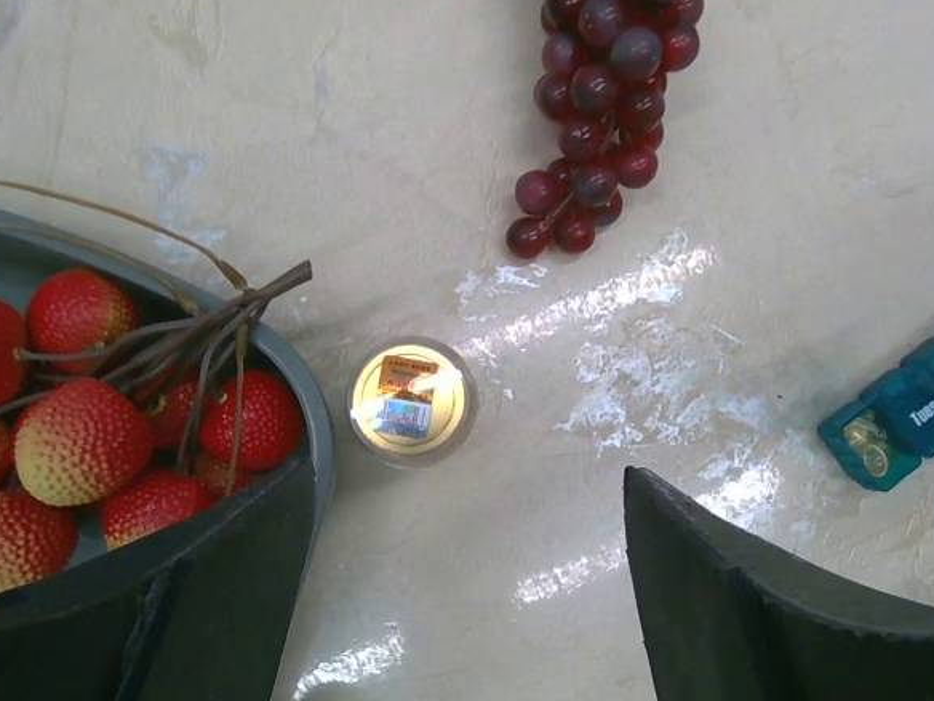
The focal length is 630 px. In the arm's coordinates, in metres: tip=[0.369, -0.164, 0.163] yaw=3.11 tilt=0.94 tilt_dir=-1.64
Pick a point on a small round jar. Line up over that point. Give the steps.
Small round jar: at (411, 404)
Where the gripper would land: (462, 454)
Gap right in the picture: about -0.018 m
Gap up in the picture: about 0.019 m
Picture right, in the arm's axes = (cos(yaw), sin(yaw)) = (cos(3.11), sin(3.11)) = (-1.000, 0.032)
Picture up, in the arm's axes = (-sin(yaw), cos(yaw)) = (-0.032, -1.000)
Move = gap right * picture right + gap up * picture up = -0.018 * (-1.000, 0.032) + 0.019 * (-0.032, -1.000) = (0.017, -0.020) m
Target = tip + move = (0.369, -0.164) + (0.017, -0.020) = (0.386, -0.184) m
Distance to move = sqrt(0.017^2 + (-0.020)^2) = 0.026 m
Lined up before moving (within 0.02 m)? 0.026 >= 0.02, so no
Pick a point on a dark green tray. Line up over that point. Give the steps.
Dark green tray: at (299, 391)
Where the gripper would land: (462, 454)
Gap right in the picture: about -0.061 m
Gap up in the picture: about 0.025 m
Picture right, in the arm's axes = (cos(yaw), sin(yaw)) = (cos(3.11), sin(3.11)) = (-1.000, 0.032)
Picture up, in the arm's axes = (-sin(yaw), cos(yaw)) = (-0.032, -1.000)
Move = gap right * picture right + gap up * picture up = -0.061 * (-1.000, 0.032) + 0.025 * (-0.032, -1.000) = (0.060, -0.027) m
Target = tip + move = (0.369, -0.164) + (0.060, -0.027) = (0.429, -0.191) m
Distance to move = sqrt(0.060^2 + (-0.027)^2) = 0.066 m
Lined up before moving (within 0.02 m)? 0.066 >= 0.02, so no
